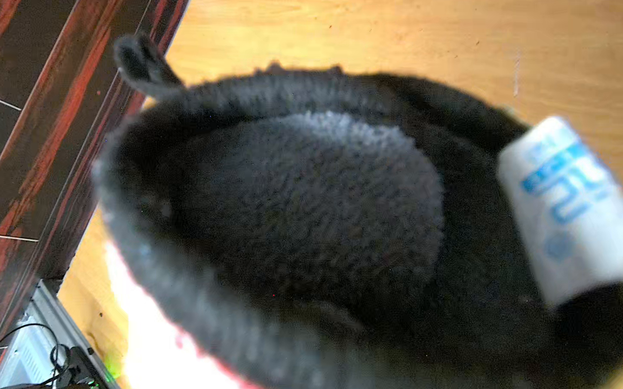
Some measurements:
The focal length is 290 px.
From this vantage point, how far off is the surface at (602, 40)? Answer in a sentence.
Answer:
Its depth is about 30.1 centimeters.
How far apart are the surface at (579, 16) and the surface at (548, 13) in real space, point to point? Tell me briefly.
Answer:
2.5 centimeters
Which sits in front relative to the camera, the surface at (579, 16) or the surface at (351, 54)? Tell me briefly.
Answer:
The surface at (579, 16), it seems.
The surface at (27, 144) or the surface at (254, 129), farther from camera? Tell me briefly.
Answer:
Probably the surface at (27, 144).
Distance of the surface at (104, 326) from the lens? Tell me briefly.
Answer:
Approximately 47.5 centimeters.
